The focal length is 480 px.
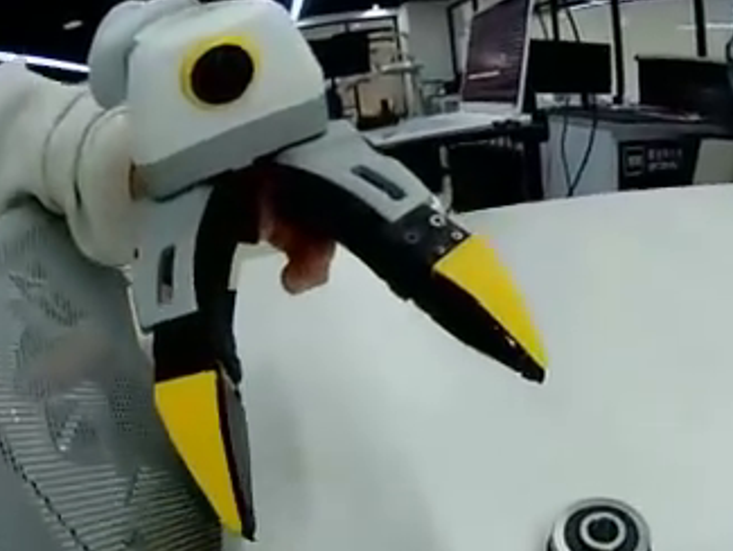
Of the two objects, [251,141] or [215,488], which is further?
[251,141]

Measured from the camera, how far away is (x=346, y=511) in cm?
21.1

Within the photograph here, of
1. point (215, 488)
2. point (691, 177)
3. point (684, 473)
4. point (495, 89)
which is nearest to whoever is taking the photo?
point (215, 488)

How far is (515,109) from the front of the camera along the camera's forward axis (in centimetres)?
72.1

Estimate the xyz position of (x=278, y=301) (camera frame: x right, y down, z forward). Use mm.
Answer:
(-87, 24, 466)

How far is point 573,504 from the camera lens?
0.168 metres

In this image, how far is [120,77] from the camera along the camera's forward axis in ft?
0.518

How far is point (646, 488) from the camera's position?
18.4 cm

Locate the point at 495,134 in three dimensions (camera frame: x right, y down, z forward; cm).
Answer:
(20.8, -24.0, 75.2)

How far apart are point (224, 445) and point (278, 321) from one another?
0.989 ft

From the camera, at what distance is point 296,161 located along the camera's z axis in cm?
17.5

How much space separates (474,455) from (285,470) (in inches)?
4.12

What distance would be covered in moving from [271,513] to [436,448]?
0.095 meters

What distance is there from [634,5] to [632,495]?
4.286 m

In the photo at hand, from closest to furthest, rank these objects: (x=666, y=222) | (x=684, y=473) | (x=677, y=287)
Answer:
(x=684, y=473)
(x=677, y=287)
(x=666, y=222)

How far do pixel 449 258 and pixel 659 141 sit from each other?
7.311 feet

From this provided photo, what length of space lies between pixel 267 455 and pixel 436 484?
0.102 metres

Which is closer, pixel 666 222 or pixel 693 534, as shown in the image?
pixel 693 534

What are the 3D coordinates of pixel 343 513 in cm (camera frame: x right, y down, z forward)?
(-1.2, 11.4, 21.0)

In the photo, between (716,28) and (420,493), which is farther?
(716,28)

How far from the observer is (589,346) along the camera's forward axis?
0.308m

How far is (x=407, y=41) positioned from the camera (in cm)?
519.3

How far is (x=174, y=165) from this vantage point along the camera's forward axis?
161 mm
